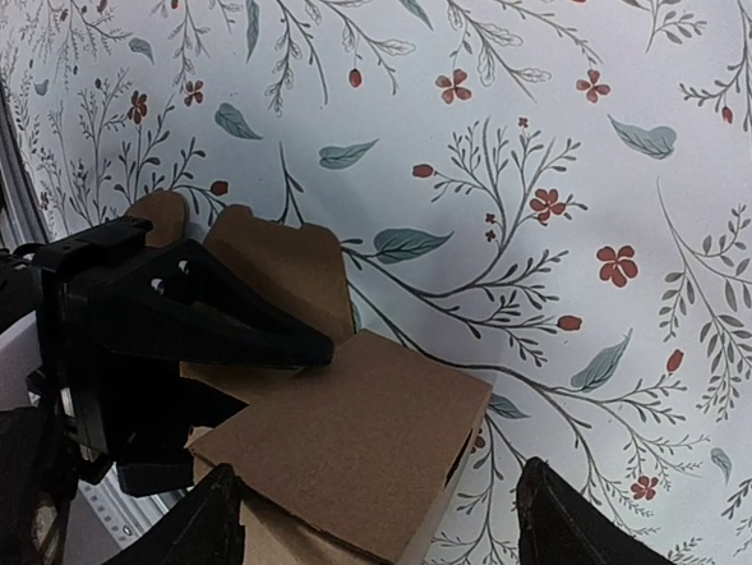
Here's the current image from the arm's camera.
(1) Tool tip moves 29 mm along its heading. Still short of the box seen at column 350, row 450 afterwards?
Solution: No.
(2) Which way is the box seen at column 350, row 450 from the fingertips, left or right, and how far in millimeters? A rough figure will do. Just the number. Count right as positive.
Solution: -7
